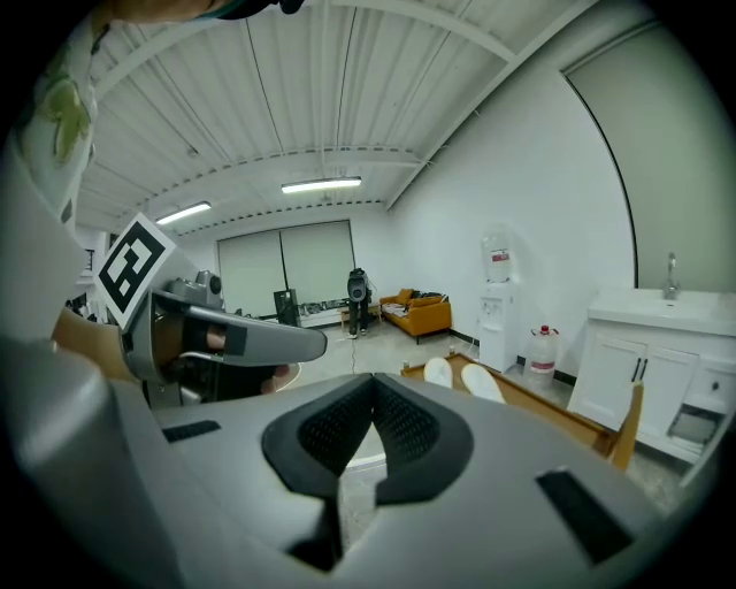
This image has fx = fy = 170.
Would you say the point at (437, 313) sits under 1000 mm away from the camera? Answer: no
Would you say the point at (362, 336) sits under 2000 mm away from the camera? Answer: no
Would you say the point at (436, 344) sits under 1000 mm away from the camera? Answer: no
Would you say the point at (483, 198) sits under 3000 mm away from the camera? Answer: yes
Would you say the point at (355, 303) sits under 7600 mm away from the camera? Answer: yes
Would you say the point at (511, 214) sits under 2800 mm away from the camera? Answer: yes
